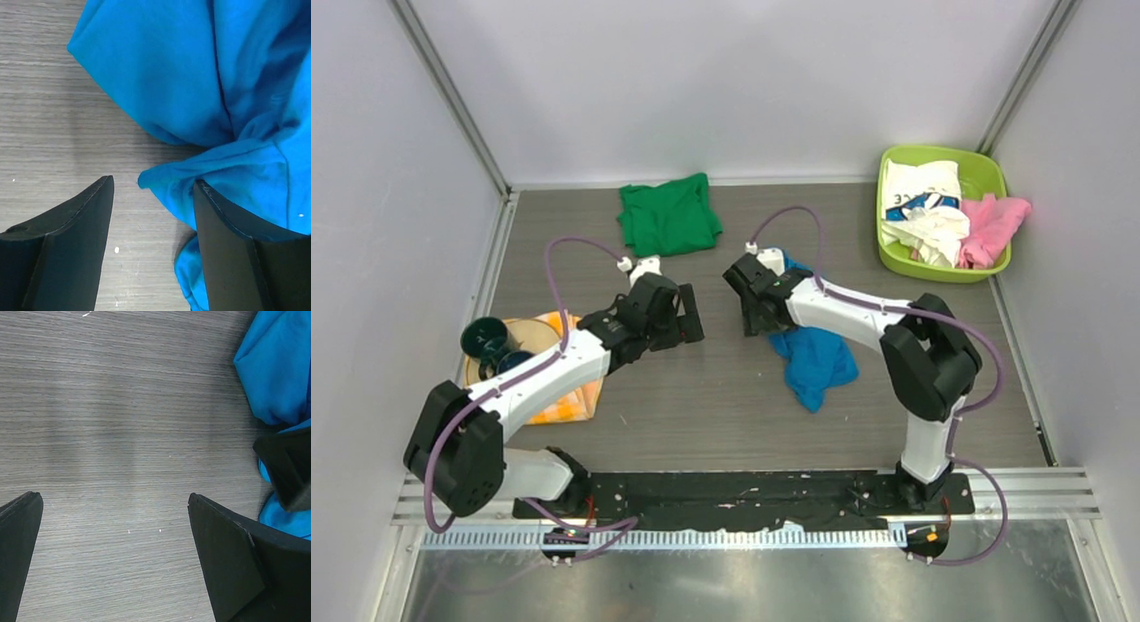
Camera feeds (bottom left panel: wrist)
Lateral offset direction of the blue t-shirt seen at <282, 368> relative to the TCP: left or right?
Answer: That's right.
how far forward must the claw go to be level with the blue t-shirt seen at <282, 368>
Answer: 13.8 centimeters or so.
